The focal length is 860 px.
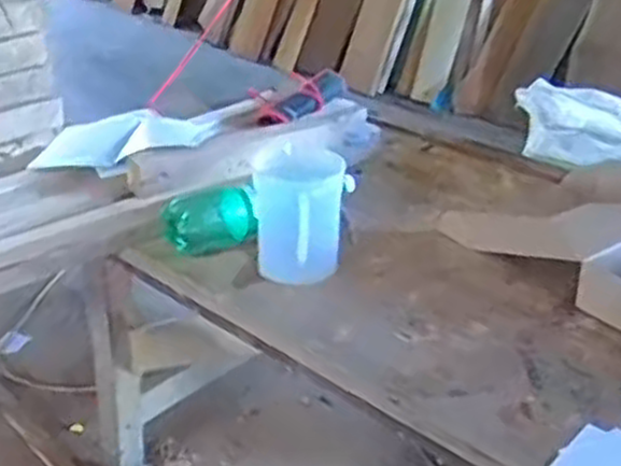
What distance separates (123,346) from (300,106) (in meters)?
0.597

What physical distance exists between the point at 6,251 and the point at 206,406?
2.547 ft

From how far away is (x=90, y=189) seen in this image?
4.710ft

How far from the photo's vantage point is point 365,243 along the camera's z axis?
4.556ft

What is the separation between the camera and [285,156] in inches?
49.58

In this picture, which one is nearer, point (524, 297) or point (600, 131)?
point (524, 297)

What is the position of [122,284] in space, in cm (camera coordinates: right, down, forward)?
(-34.1, 9.4, 154.7)

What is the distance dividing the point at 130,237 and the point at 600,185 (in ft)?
2.685

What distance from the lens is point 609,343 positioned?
3.758 feet

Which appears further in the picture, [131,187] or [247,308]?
[131,187]

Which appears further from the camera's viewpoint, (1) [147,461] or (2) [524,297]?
(1) [147,461]

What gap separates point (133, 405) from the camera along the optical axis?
1.701 metres

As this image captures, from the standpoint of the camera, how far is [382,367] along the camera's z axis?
107.1 centimetres

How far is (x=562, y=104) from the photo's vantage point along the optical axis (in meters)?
1.580

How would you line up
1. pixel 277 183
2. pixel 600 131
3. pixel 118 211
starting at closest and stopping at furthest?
pixel 277 183
pixel 118 211
pixel 600 131

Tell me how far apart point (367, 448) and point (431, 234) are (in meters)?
0.603

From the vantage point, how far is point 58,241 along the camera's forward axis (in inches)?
52.56

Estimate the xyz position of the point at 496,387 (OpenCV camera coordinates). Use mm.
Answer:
(216, 180, 1039)

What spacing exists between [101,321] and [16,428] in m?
0.523

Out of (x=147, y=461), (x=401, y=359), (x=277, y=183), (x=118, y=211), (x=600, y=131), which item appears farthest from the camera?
(x=147, y=461)

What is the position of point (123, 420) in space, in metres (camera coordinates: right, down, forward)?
(-0.370, 0.369, 1.707)

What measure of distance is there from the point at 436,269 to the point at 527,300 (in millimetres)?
154

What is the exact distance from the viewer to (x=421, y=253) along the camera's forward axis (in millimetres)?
1371
